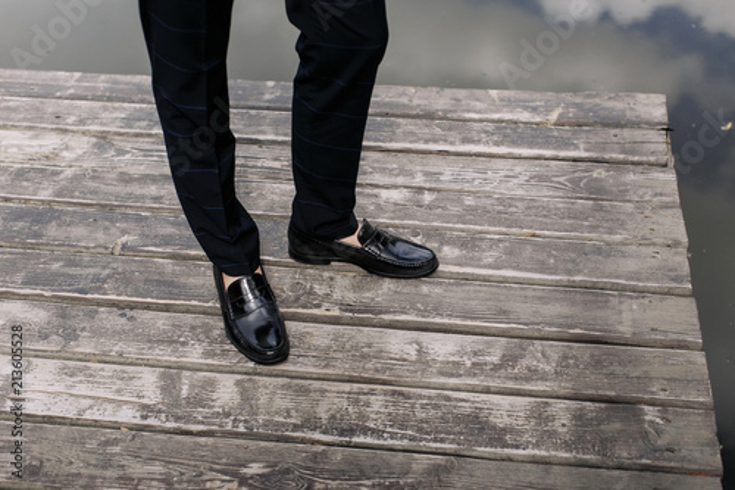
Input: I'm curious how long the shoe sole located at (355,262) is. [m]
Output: ~0.27 m
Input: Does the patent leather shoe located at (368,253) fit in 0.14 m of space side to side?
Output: yes
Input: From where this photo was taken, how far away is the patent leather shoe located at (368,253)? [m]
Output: ~1.96 m
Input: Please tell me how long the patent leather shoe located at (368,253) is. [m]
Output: ~0.28 m
